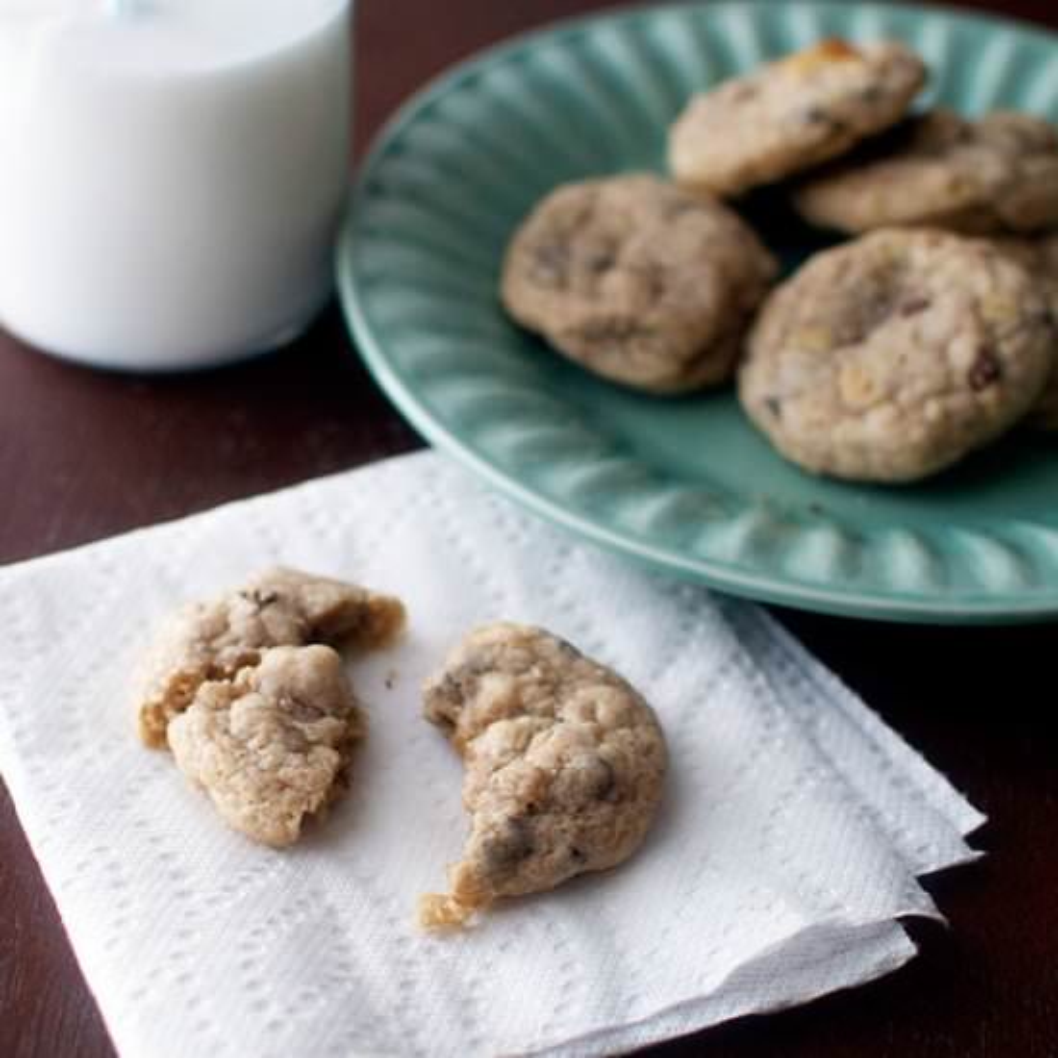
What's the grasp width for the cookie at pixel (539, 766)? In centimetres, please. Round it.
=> about 5 cm
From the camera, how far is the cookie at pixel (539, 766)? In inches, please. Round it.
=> about 19 in
